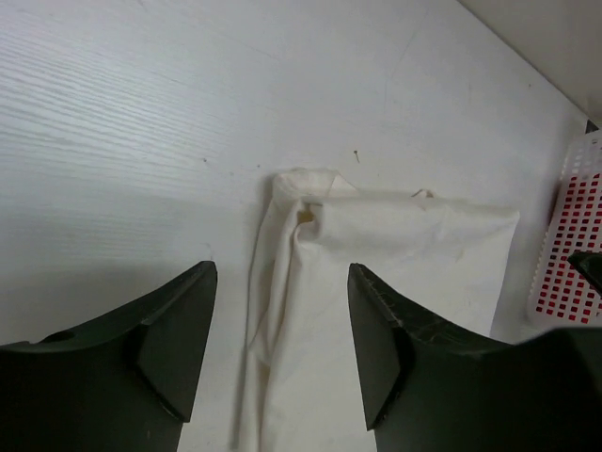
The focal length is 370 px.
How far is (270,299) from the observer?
240 mm

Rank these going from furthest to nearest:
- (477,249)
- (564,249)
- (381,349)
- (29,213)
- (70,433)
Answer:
(564,249) → (477,249) → (29,213) → (381,349) → (70,433)

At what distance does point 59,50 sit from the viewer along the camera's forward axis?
171 millimetres

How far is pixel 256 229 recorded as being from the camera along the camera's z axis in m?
0.245

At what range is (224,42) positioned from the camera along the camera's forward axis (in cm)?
21.5

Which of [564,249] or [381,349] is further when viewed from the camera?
[564,249]

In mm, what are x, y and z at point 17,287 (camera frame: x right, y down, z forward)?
(-131, 28, 173)

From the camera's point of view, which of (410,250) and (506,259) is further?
(506,259)

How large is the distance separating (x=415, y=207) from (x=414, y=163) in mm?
53

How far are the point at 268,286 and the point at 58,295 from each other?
0.119 metres

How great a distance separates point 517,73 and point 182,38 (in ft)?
1.256

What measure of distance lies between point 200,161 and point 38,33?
0.307 ft

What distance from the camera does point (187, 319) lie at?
11.3cm

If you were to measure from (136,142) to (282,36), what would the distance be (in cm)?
11.7

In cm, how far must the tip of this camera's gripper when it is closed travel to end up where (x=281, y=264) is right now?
7.7

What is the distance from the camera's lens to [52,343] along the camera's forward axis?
2.75 inches

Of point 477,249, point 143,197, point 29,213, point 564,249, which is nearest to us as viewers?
point 29,213

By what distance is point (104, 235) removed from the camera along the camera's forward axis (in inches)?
7.57

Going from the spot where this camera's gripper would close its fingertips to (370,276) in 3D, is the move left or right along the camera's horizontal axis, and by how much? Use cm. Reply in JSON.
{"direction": "right", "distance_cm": 3.1}

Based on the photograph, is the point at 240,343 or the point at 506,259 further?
the point at 506,259

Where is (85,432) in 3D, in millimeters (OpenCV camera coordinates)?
(-36, 35, 64)

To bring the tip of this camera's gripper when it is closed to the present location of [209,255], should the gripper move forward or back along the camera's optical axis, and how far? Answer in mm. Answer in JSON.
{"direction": "forward", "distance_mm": 78}

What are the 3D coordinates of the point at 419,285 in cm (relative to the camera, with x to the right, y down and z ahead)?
(12.1, 5.4, 35.6)

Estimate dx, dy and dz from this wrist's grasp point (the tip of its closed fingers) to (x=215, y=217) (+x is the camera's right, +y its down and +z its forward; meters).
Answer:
(-0.043, -0.024, 0.077)

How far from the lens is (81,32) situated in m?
0.175

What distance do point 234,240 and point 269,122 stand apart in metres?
0.079

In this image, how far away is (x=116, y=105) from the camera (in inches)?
7.38
